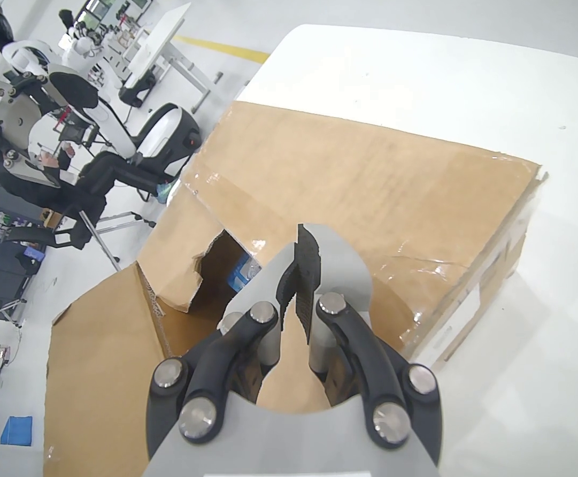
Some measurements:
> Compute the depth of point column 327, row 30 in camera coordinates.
544 millimeters
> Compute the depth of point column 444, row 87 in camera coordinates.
320 millimeters
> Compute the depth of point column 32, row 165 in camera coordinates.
279 millimeters
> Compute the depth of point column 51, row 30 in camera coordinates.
4021 millimeters
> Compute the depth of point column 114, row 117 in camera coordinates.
1864 millimeters
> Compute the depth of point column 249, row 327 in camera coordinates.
81 millimeters
